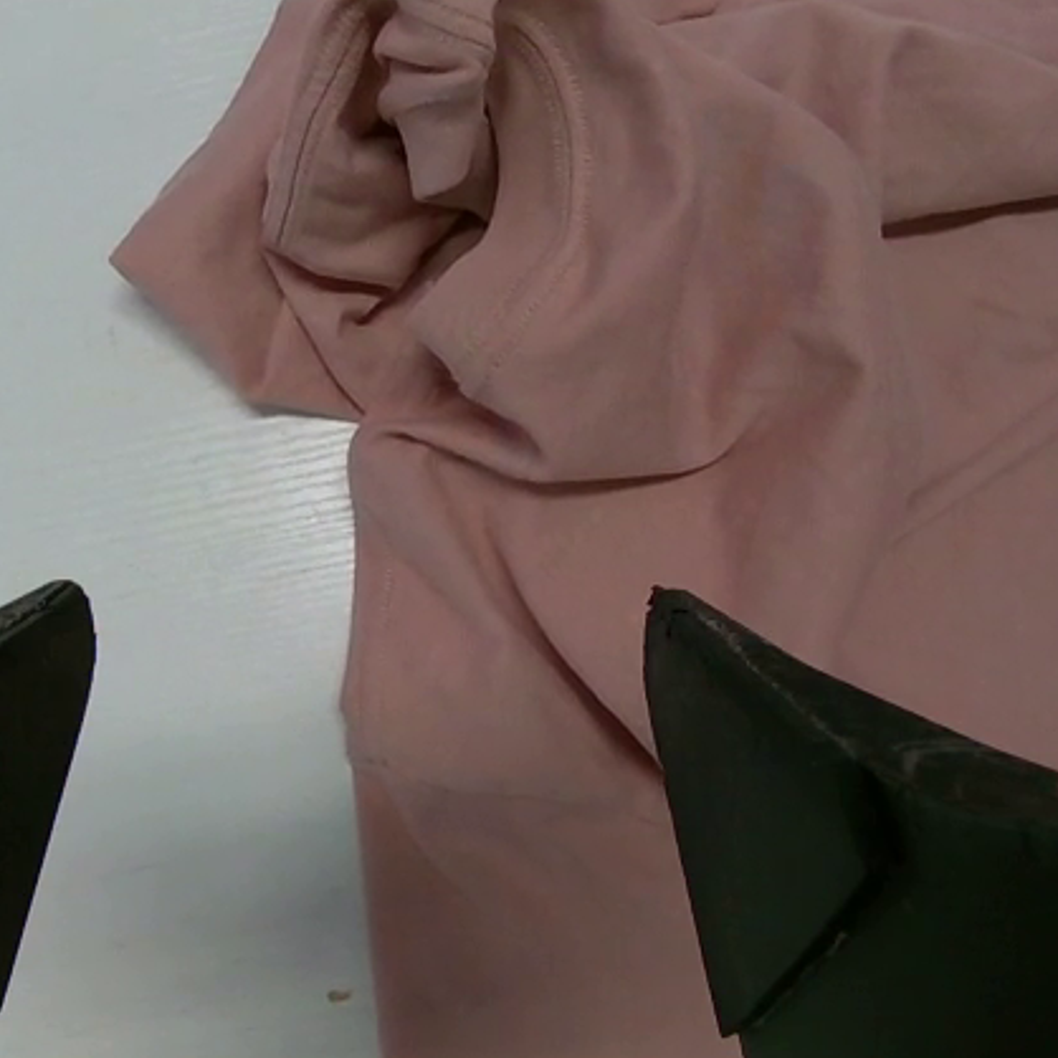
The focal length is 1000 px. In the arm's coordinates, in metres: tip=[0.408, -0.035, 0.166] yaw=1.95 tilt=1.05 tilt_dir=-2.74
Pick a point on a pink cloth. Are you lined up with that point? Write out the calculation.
Pink cloth: at (803, 310)
Where the gripper would land, going straight down: (405, 639)
Offset right in the image ≈ 0.107 m
Offset up in the image ≈ 0.085 m
Image right, in the arm's axes = (cos(yaw), sin(yaw)) = (cos(1.95), sin(1.95)) = (-0.370, 0.929)
Image up, in the arm's axes = (-sin(yaw), cos(yaw)) = (-0.929, -0.370)
Move = offset right × image right + offset up × image up = 0.107 × (-0.370, 0.929) + 0.085 × (-0.929, -0.370) = (-0.119, 0.068) m
New position = tip + move = (0.408, -0.035) + (-0.119, 0.068) = (0.289, 0.033) m
Length of the move = √((-0.119)² + 0.068²) = 0.137 m
Lined up (within 0.02 m)? 0.137 ≥ 0.02, so no
